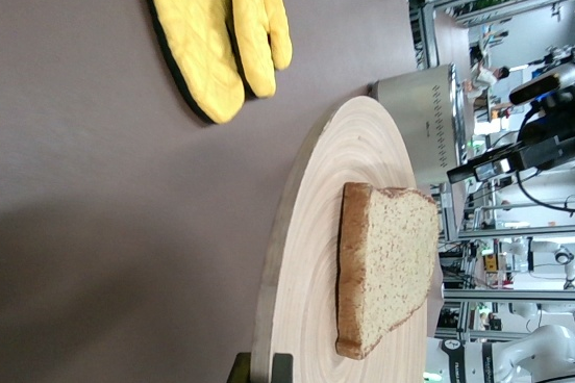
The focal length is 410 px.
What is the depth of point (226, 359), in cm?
41.1
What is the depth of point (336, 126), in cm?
21.2
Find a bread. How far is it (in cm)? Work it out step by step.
Pixel: (390, 225)
Opposite edges: (379, 341), (393, 188)
Size in the image = sqrt((393 - 379)^2 + (341 - 188)^2) = 154 px
Actual size: about 10.4 cm
Distance = focal length * actual size / size in the image = 410 * 10.4 / 154 = 27.7 cm
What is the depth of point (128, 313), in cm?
31.0
